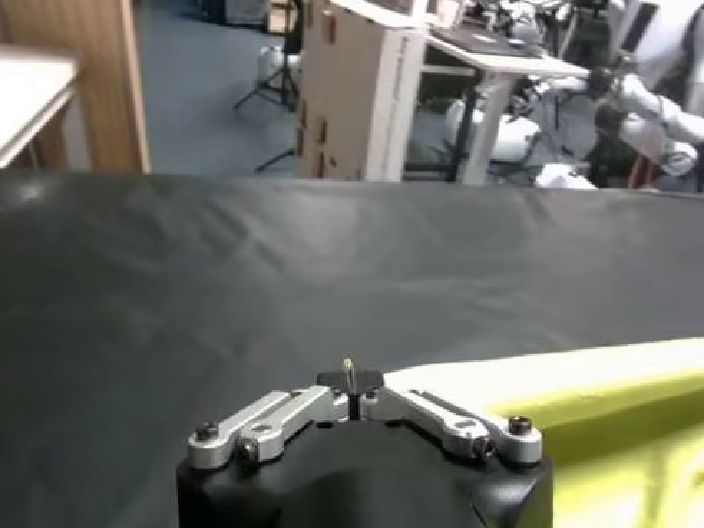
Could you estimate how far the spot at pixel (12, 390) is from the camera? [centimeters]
Around 26.5 centimeters.
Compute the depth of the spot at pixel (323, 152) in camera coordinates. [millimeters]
Close to 1552 millimeters.
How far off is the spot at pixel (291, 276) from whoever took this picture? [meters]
The depth is 0.397 meters.
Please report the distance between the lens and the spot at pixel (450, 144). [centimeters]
Close to 293.7 centimeters.
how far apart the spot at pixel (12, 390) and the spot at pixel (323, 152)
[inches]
~53.7 inches
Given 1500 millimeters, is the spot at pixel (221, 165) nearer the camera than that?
No.
